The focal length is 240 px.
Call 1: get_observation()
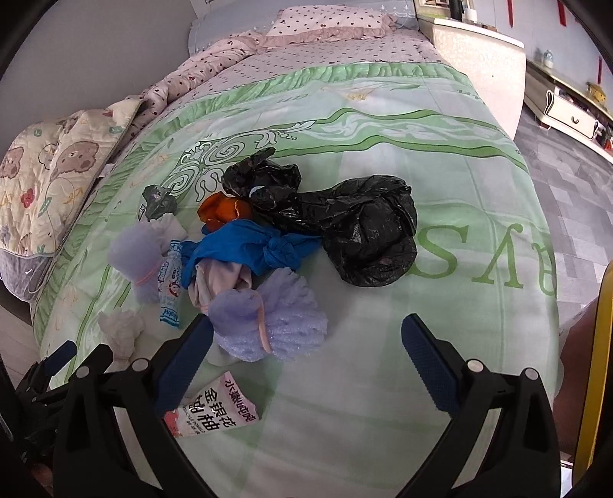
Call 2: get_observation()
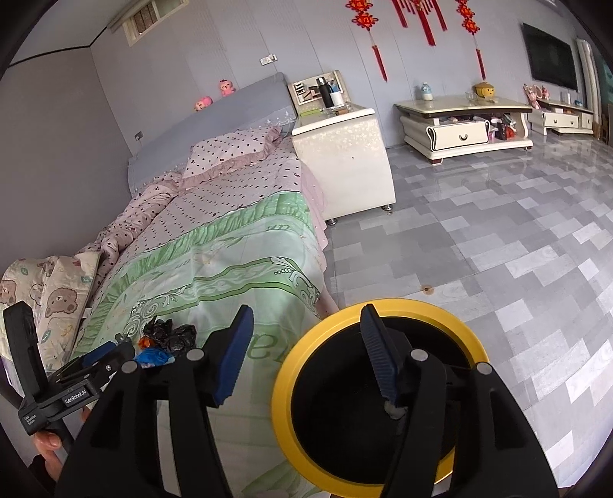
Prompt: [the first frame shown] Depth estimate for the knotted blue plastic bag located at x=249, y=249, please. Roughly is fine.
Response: approx. 163 millimeters

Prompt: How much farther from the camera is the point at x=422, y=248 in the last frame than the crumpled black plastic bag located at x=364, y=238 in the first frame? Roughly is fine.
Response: 899 millimeters

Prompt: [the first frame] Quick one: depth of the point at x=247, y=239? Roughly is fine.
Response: approx. 164 millimeters

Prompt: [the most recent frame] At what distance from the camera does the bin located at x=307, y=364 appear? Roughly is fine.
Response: approx. 303 millimeters

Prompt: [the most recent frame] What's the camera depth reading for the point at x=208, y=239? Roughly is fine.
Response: approx. 775 millimeters

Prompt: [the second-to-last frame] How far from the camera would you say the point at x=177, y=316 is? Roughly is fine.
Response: approx. 176 millimeters

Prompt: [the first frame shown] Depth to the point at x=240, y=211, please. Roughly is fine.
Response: approx. 201 millimeters

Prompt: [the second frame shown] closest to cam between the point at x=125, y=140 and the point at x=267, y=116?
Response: the point at x=267, y=116

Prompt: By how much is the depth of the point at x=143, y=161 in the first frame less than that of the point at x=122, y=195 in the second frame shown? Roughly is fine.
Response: 1515 millimeters

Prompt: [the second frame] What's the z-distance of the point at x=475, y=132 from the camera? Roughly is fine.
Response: approx. 1384 millimeters

